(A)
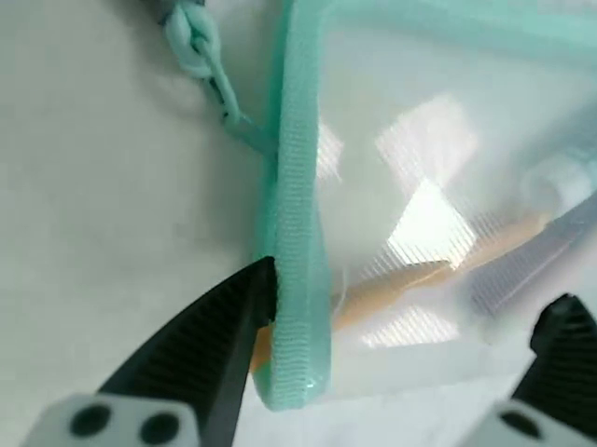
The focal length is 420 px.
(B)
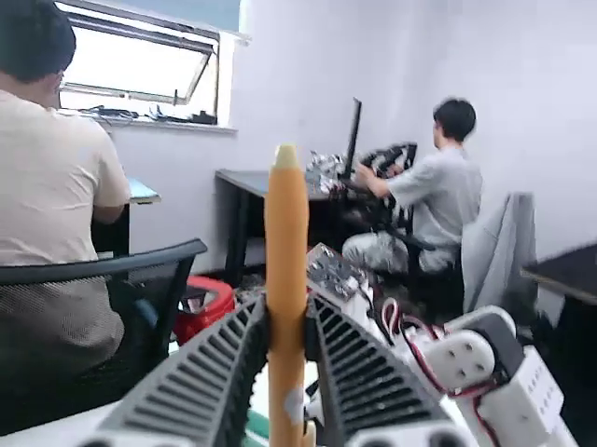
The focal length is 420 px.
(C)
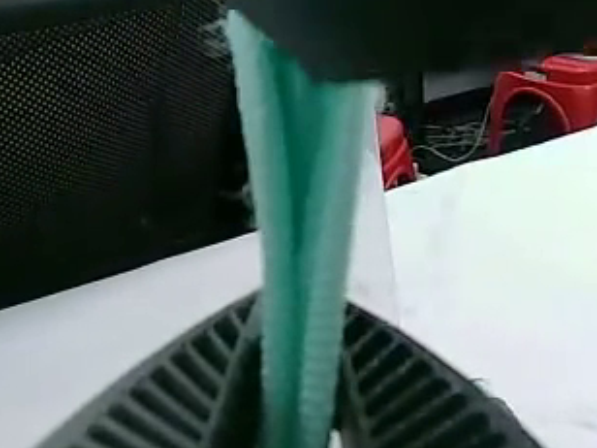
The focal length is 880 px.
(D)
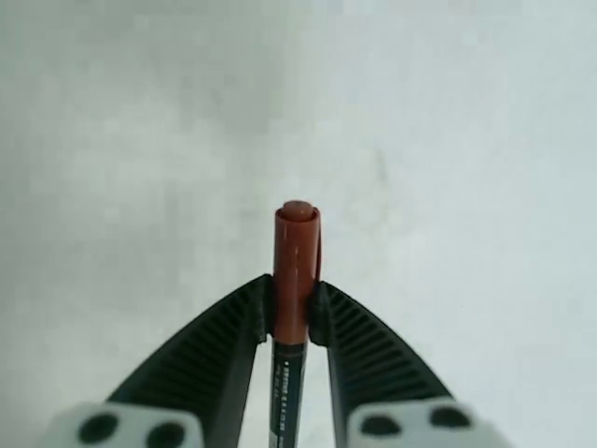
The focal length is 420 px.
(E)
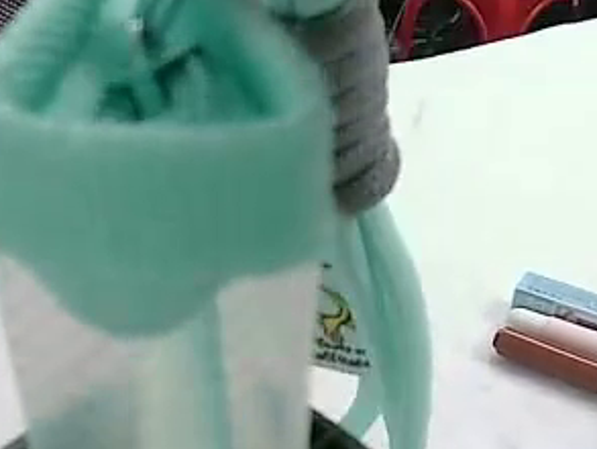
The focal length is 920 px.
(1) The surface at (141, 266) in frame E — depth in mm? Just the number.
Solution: 98
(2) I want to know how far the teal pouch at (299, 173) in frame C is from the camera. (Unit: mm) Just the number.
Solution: 108
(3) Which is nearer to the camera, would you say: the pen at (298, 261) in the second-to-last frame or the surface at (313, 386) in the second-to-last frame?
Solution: pen at (298, 261) in the second-to-last frame
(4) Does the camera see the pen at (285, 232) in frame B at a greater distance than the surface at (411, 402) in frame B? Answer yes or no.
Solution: Yes
